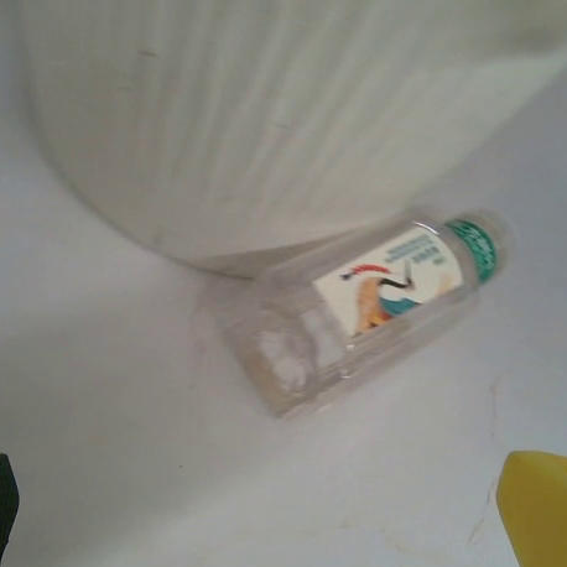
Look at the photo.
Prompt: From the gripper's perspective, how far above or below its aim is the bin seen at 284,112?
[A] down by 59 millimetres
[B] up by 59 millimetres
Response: B

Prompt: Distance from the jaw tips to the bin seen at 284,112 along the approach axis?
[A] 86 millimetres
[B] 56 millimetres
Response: A

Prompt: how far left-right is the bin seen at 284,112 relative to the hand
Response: Right by 9 millimetres

